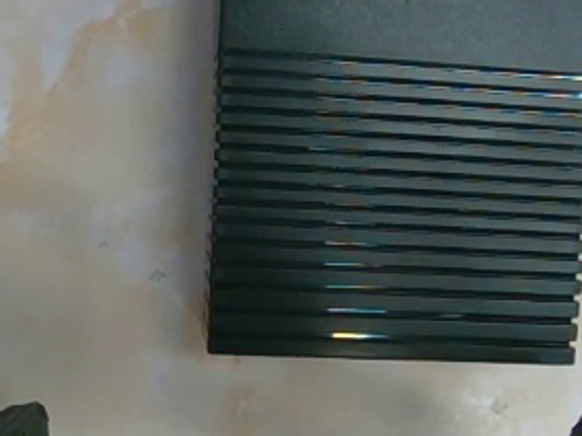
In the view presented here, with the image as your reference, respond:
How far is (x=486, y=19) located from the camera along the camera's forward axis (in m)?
0.151

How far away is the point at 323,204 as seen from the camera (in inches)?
5.93

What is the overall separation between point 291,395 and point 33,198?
0.064 metres

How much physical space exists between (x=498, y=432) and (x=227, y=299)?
7.2cm

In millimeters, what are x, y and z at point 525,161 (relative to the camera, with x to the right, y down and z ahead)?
(40, -9, 153)

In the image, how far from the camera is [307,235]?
0.150m

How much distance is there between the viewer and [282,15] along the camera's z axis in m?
0.148

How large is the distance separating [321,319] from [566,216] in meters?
0.046

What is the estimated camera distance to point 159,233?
17.4cm

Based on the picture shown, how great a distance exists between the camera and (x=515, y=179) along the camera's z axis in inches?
6.03

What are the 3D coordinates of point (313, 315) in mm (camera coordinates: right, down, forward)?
(4, 17, 151)

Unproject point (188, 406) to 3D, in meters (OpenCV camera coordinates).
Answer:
(-0.021, 0.038, 0.177)

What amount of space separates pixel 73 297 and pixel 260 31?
6.4 centimetres

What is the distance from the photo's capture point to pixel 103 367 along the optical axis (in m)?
0.175

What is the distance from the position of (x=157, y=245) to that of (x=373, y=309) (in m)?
0.047

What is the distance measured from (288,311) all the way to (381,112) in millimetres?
37

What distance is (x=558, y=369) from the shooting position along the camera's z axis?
0.184 meters

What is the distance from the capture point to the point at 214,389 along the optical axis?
0.177 m
